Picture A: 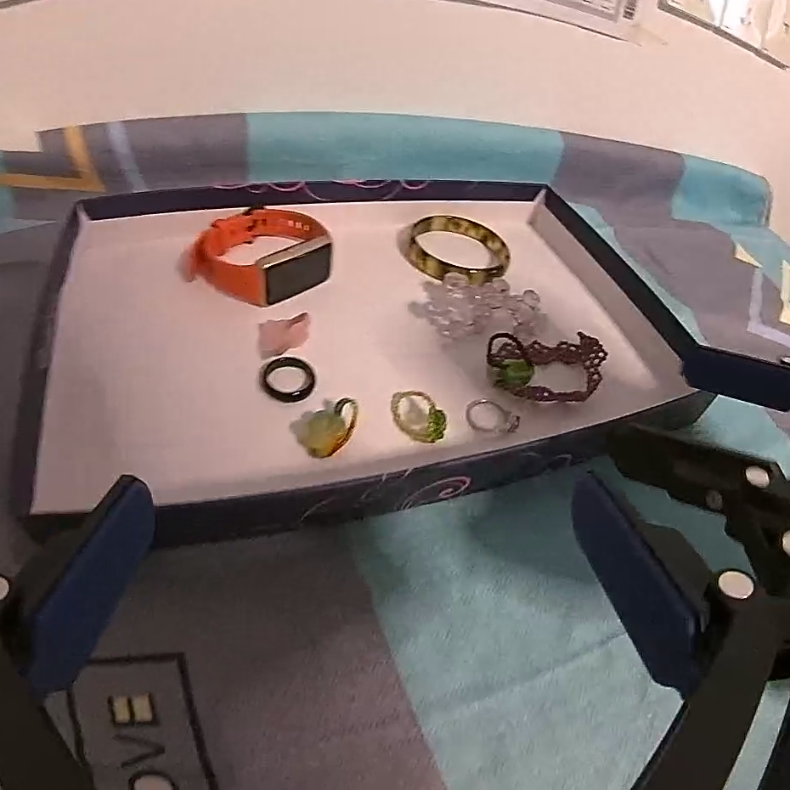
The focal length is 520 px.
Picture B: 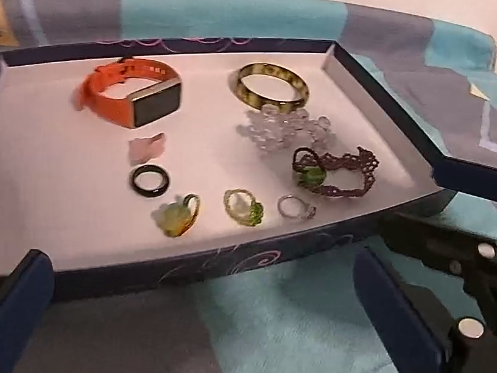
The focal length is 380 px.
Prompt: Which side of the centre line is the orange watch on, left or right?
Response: Left

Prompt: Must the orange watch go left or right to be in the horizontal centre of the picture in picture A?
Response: Right

